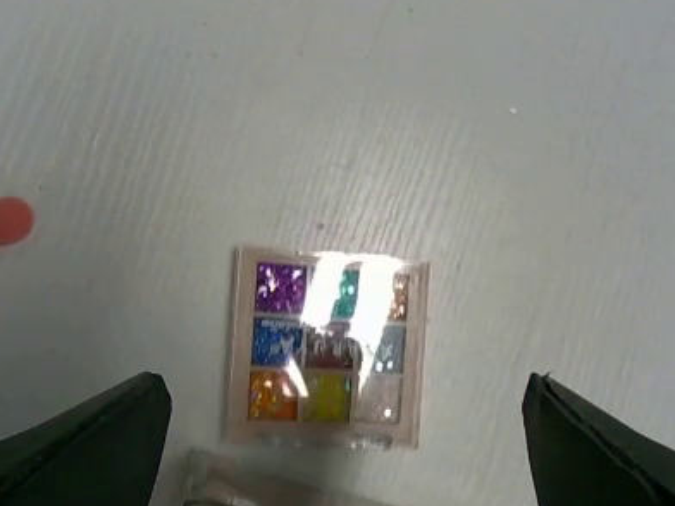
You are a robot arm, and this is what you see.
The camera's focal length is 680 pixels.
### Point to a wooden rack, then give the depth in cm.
I'd need a view that shows the wooden rack, and this one doesn't.

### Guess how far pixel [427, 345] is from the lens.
25.5 cm

